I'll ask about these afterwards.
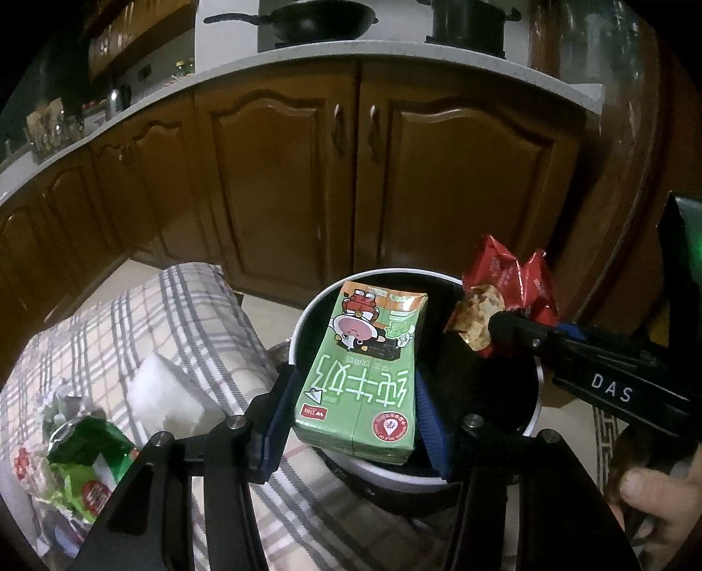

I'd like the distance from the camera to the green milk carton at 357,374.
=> 10.9 cm
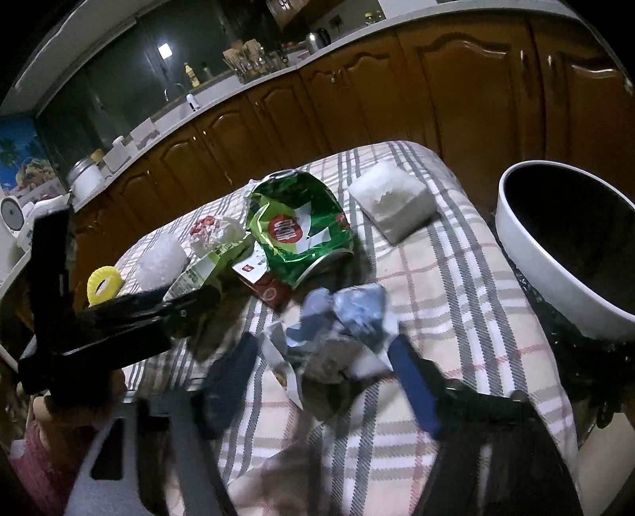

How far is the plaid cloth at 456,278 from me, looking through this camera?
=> 13.0 cm
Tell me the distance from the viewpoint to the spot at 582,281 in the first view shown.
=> 41.5 cm
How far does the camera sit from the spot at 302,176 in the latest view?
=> 17.1 cm
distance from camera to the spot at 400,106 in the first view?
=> 42.3 cm
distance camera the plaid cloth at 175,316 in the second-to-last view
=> 23.4 cm
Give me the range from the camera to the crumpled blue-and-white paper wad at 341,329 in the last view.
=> 10.6 cm
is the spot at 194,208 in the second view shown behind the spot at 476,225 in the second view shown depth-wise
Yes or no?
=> Yes
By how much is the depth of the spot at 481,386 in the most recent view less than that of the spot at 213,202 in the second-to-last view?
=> 63.3 cm
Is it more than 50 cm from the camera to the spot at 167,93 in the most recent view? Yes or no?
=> Yes
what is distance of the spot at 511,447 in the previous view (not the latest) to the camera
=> 6.1 cm
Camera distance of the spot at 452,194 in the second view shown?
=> 17.3 cm
